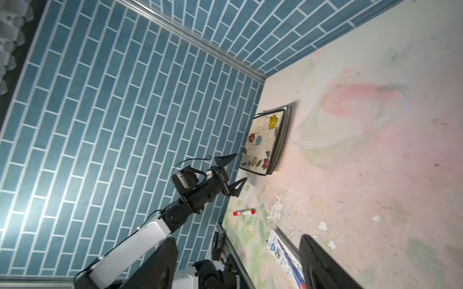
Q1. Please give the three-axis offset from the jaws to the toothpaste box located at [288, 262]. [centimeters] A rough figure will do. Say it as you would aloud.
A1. Thirteen centimetres to the right / thirty centimetres down / seventeen centimetres forward.

